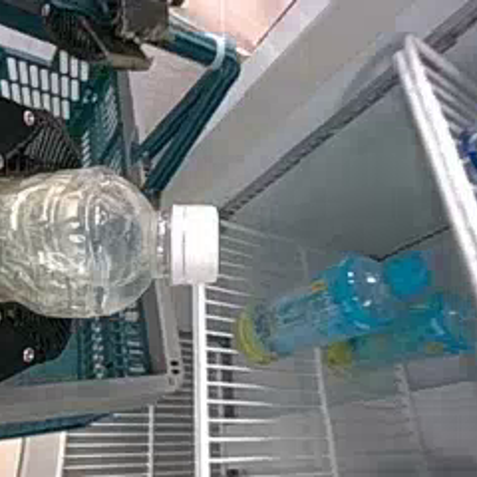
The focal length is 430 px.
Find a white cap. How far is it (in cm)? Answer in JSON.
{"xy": [193, 219], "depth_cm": 15.7}
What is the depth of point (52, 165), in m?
0.161
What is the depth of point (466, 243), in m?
0.225
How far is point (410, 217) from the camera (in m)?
0.543
